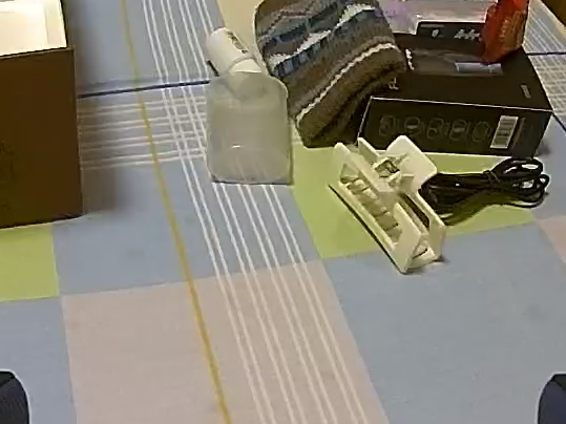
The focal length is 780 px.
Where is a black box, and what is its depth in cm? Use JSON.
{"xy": [452, 103], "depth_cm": 49.4}
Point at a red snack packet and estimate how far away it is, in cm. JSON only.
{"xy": [504, 23], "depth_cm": 51.3}
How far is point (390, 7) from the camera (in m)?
0.597
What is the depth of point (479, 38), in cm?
56.0
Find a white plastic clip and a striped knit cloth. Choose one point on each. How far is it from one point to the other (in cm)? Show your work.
White plastic clip: at (376, 184), depth ~ 42.6 cm
Striped knit cloth: at (323, 33), depth ~ 53.6 cm
Difference in the image plane ~ 10.8 cm
Depth difference = 53.6 - 42.6 = 11.0 cm
Distance = sqrt(difference in the image plane**2 + depth difference**2) = sqrt(10.8**2 + 11.0**2) = 15.4 cm
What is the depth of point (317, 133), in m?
0.507
